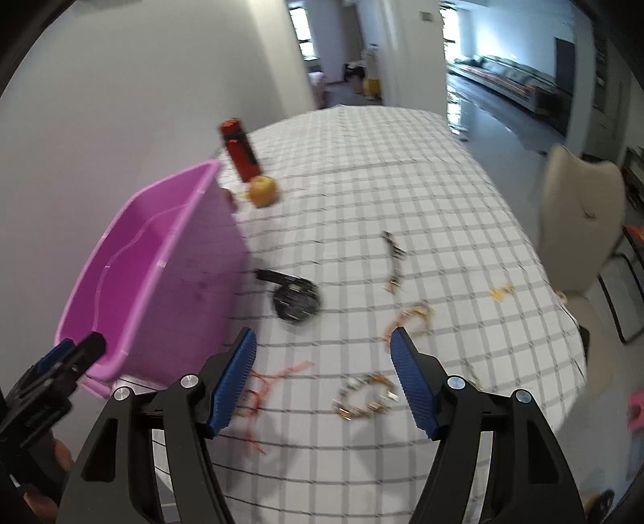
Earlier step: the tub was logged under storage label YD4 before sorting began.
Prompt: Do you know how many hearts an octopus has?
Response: Three hearts

Prompt: Does the gap between the lens and point [238, 168] exceed 30 cm? Write 1 for yes and 0 for no.
Response: 1

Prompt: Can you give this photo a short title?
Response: Accessories on a checkered tablecloth

Prompt: What's the range from the camera to the red bottle at [239, 148]?
Response: 56.3 cm

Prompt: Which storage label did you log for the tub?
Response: The tub was logged under storage label YD4.

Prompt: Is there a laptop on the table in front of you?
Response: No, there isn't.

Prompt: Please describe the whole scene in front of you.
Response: A table covered with a white cloth with a dark grid pattern holds a pink tub, a red and black cylinder, a round yellowish fruit, a black watch and several bracelet-like items. My gripper's blue-padded fingers are visible at the bottom. Behind the table are a pale chair and an open doorway to a room with a sofa.

Prompt: does the black watch at [295, 296] sit further than 10 cm away from the lens
Write 1 for yes and 0 for no.
Response: 1

Prompt: For this image, determine the depth of the yellow apple at [263, 191].
Response: 50.7 cm

